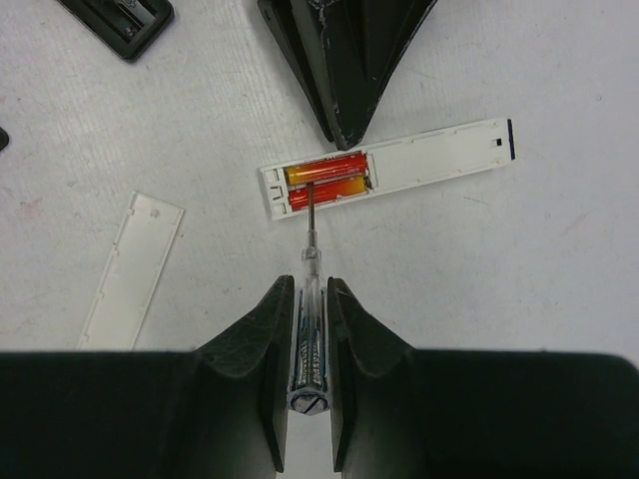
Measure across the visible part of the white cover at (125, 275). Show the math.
Real size ≈ 2.9 cm
Opposite edges: (105, 268), (154, 287)
Size in the image = √((154 − 105)² + (287 − 268)²) = 53 px
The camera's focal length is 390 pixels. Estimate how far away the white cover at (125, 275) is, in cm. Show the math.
Depth = focal length × real size / size in the image = 390 × 2.9 / 53 = 21.3 cm
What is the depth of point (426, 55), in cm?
23.5
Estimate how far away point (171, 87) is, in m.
0.211
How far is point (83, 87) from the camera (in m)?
0.202
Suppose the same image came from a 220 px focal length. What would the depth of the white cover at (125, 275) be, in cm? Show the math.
Depth = focal length × real size / size in the image = 220 × 2.9 / 53 = 12.0 cm
